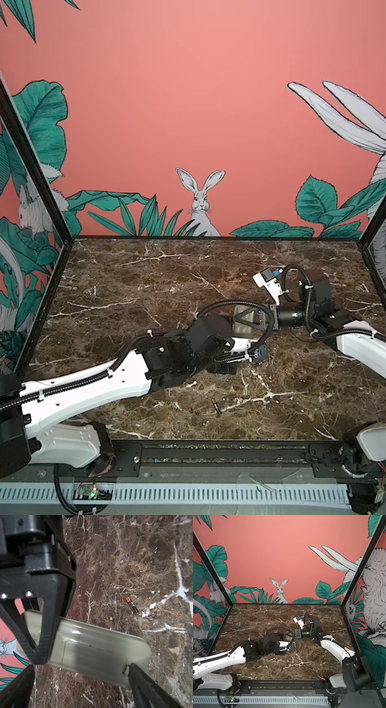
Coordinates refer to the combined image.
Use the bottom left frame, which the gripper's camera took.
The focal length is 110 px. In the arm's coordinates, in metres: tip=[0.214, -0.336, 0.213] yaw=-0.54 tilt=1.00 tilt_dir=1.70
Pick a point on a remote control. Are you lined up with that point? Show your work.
Remote control: pixel (96, 648)
Spot straight below the gripper: (86, 668)
Error right in the image ~ 0.013 m
Error up in the image ~ 0.017 m
Image right, in the arm's axes = (cos(yaw), sin(yaw)) = (cos(-0.54), sin(-0.54)) = (0.858, -0.514)
Image up, in the arm's axes = (-sin(yaw), cos(yaw)) = (0.514, 0.858)
Move = error right * image right + error up * image up = 0.013 * (0.858, -0.514) + 0.017 * (0.514, 0.858) = (0.020, 0.008) m
Target = tip + move = (0.214, -0.336) + (0.020, 0.008) = (0.234, -0.328) m
Length of the move = sqrt(0.020**2 + 0.008**2) = 0.022 m
Lined up (within 0.02 m)? 0.022 >= 0.02, so no
